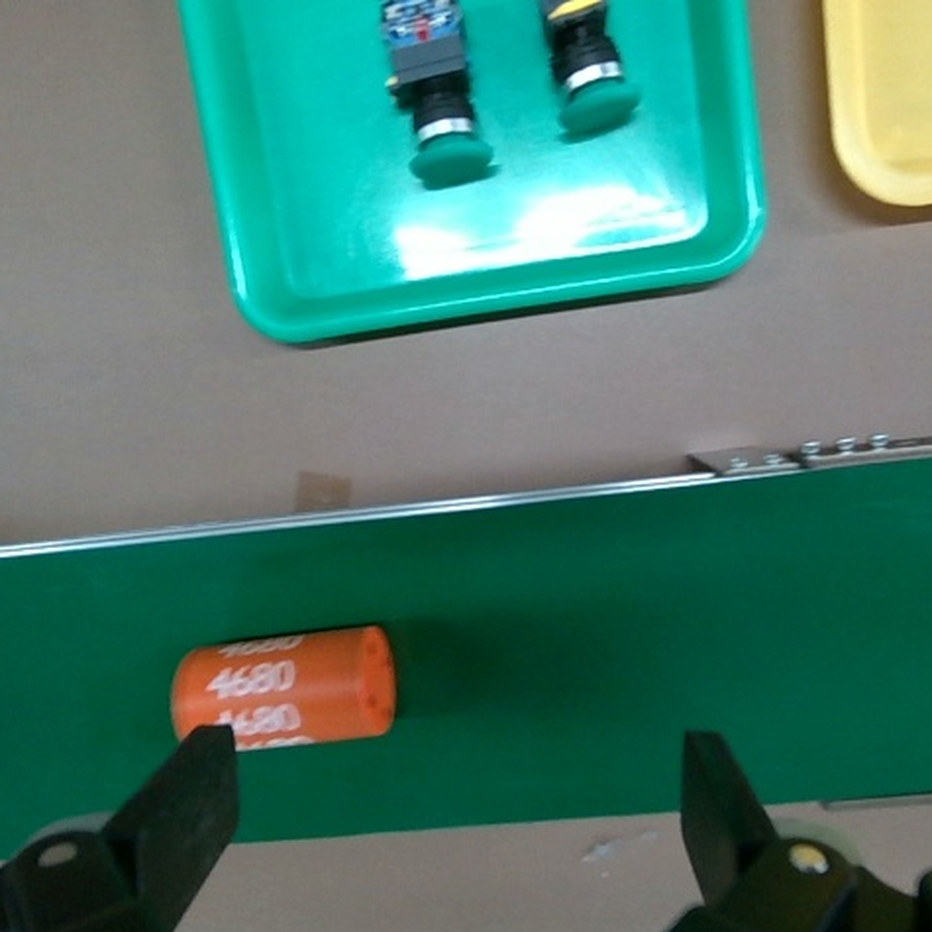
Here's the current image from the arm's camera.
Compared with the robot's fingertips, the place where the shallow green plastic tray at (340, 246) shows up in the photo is higher.
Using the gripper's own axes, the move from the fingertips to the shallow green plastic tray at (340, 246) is 3.0 inches to the left, 5.8 inches up and 9.2 inches forward.
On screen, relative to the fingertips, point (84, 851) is lower.
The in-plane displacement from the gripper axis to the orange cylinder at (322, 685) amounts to 2.6 inches to the left and 1.6 inches down.
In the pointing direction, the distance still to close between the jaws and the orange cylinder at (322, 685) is 5.3 inches.
